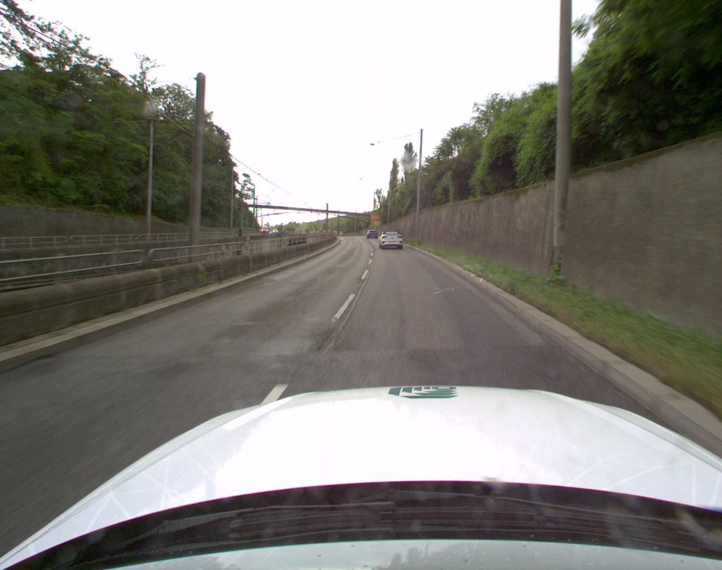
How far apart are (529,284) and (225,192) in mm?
64456

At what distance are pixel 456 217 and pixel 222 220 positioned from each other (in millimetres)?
57616

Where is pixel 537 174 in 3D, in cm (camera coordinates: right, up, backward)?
(633, 383, -1366)

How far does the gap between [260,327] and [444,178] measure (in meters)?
32.2

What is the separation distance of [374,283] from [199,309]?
4788mm

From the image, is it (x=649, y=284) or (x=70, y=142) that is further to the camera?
(x=70, y=142)

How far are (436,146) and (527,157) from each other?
71.2 ft

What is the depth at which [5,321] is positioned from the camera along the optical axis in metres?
5.91

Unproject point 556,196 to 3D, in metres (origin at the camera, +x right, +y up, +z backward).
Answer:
(4.68, 2.05, -9.16)

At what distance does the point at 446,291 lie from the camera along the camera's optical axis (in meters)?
10.1

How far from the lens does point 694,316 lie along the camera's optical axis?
15.2 ft

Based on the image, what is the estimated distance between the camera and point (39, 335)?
249 inches

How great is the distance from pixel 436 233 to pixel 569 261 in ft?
74.0

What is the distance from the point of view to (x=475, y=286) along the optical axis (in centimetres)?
1064

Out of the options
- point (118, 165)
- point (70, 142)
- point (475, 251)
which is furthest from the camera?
point (118, 165)

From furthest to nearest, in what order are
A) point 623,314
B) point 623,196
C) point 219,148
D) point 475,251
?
point 219,148, point 475,251, point 623,196, point 623,314

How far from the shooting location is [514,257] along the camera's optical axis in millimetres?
12481

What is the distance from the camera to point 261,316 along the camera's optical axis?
7.80m

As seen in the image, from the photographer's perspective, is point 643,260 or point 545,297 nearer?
point 643,260

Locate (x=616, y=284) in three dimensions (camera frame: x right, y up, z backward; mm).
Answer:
(4297, -13, -6487)

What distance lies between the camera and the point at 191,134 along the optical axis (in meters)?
11.5

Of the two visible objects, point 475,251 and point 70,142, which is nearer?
point 475,251

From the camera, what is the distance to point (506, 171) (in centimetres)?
1862
